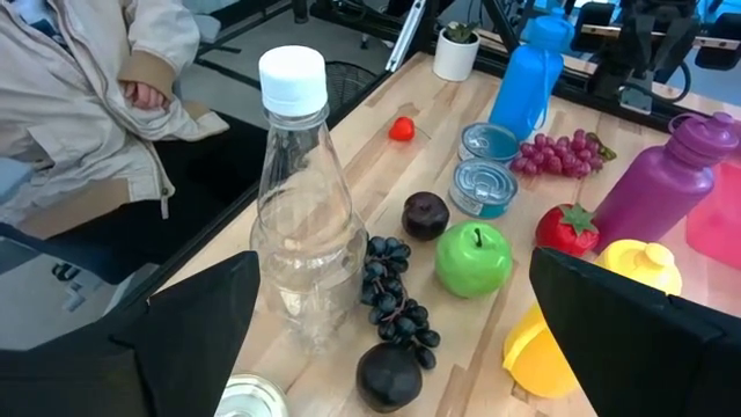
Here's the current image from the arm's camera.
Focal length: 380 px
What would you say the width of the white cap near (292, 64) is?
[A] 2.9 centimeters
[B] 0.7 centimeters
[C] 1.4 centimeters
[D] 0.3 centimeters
A
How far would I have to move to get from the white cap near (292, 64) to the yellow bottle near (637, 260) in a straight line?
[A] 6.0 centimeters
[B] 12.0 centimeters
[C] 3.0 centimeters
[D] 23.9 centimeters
D
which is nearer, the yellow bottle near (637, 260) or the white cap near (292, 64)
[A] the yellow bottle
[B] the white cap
B
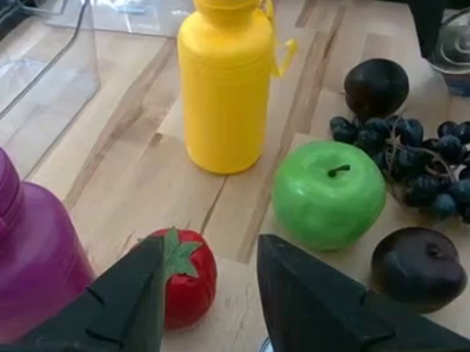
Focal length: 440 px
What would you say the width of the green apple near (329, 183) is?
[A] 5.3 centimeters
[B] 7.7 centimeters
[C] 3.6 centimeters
B
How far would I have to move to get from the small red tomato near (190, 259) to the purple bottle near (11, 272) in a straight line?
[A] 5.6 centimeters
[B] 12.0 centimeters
B
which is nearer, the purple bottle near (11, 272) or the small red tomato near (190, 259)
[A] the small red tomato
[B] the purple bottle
B
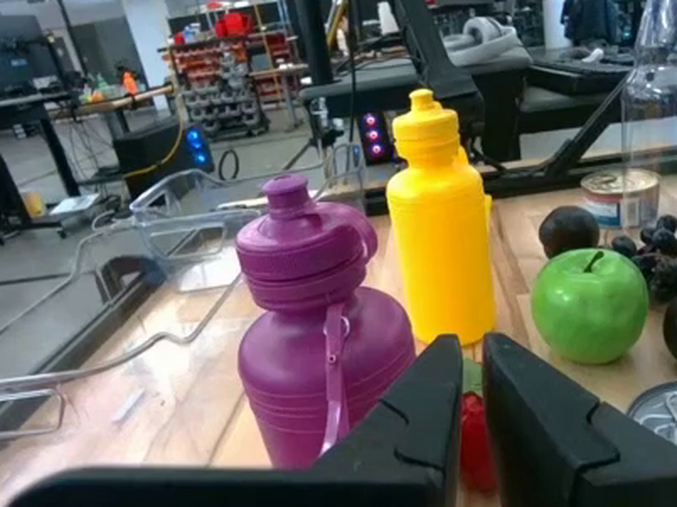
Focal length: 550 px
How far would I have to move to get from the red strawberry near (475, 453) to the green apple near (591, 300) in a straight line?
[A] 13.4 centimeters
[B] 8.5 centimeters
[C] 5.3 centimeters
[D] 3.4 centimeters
A
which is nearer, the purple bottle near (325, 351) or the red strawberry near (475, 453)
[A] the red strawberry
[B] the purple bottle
B
